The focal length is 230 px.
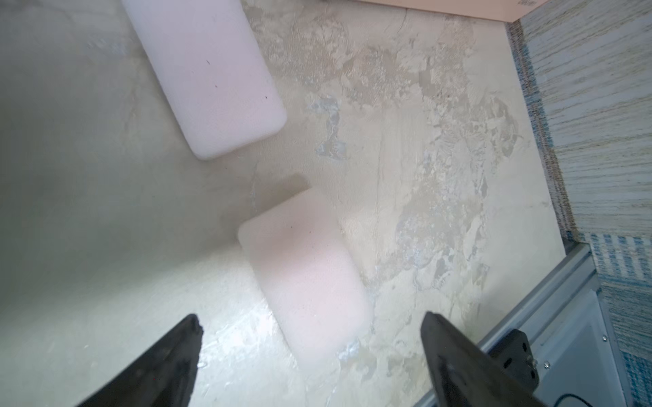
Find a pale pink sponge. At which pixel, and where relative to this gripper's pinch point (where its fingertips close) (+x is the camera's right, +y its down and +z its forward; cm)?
[307, 278], offset (-0.6, 0.3, 6.8)

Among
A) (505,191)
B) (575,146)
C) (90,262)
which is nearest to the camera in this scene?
(90,262)

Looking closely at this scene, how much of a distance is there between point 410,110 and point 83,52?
260 millimetres

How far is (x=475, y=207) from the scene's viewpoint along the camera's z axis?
10.60 inches

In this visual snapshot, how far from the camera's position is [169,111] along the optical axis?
0.506ft

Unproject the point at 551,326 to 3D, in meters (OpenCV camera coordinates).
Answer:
(0.314, 0.160, 0.303)

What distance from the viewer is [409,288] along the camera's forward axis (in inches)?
8.92

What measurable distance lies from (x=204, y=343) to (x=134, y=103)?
157 mm

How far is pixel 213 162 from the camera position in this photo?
16.4 cm

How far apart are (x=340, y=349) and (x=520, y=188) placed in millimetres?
308

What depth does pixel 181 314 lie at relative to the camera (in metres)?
0.153

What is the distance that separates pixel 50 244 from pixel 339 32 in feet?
0.827

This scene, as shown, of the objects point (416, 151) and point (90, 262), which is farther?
point (416, 151)

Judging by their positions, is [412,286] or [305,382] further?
[412,286]

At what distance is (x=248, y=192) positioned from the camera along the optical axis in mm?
172

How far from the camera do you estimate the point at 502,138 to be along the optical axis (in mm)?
297

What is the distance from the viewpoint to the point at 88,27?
0.141 metres

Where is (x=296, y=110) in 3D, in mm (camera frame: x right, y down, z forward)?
(-16, -68, 189)
